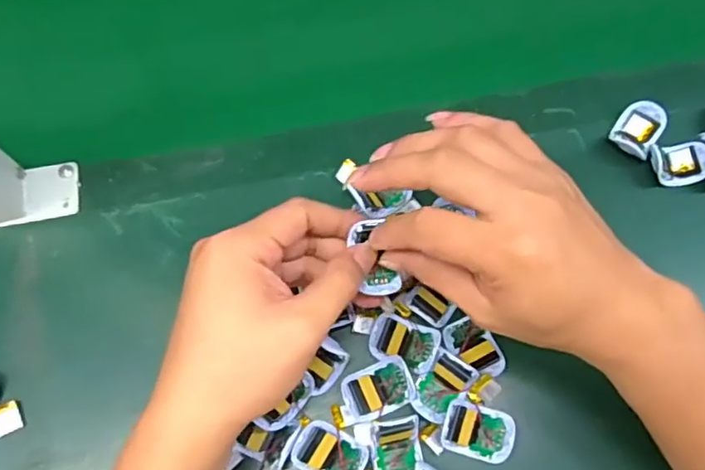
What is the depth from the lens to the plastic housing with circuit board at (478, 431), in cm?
35.6
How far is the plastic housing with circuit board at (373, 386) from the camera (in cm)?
36.2
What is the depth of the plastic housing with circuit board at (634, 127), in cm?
43.1
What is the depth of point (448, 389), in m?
0.351
